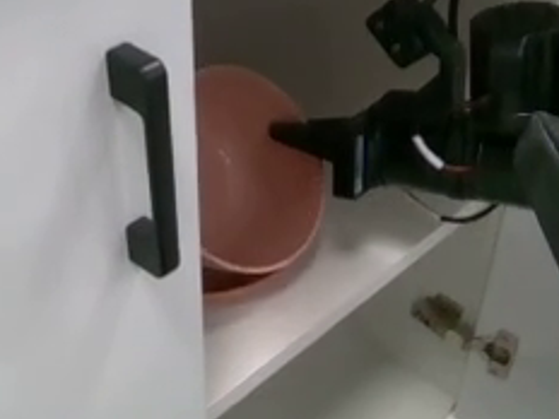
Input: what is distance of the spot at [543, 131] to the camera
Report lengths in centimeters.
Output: Around 14.0 cm
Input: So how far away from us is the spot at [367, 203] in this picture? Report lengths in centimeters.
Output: Around 67.3 cm
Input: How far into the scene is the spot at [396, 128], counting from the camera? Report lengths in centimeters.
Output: Around 53.2 cm
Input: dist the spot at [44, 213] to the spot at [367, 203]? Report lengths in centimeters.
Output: Around 41.5 cm
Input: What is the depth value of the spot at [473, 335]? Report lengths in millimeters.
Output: Around 816 mm
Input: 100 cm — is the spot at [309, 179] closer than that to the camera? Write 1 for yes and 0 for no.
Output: 1
